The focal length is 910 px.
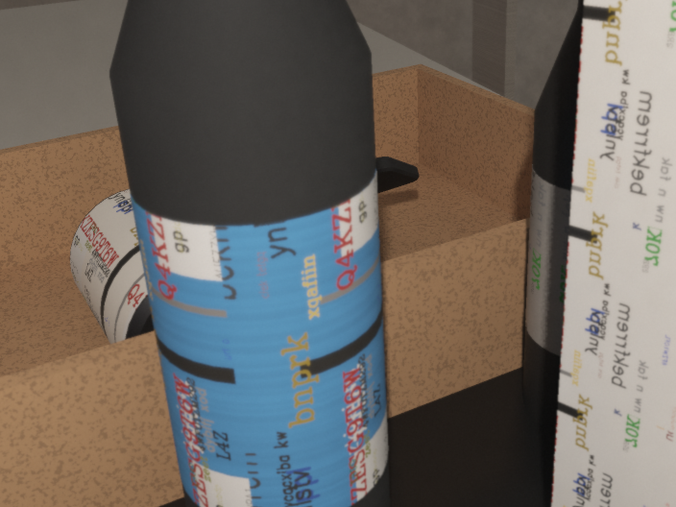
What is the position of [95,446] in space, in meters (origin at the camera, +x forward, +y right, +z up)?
(0.344, -0.092, -0.073)

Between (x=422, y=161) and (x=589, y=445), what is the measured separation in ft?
1.324

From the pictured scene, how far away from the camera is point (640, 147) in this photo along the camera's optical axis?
24.0cm

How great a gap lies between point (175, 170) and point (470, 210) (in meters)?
0.376

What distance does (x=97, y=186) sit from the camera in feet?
1.869

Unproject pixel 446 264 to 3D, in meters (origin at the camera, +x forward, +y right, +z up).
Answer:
(0.392, 0.047, -0.005)

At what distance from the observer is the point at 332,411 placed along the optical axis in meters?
0.284

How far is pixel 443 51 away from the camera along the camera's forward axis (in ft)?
9.376

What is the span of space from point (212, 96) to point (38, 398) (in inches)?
5.93

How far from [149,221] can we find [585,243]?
0.127 m

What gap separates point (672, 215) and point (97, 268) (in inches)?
10.93

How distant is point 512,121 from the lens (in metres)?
0.562

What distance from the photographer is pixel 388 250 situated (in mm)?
554

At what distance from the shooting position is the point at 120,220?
0.441m

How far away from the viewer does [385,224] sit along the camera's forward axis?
58.7cm

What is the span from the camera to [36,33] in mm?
1158

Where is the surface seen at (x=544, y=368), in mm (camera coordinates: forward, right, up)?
(386, 89, -49)
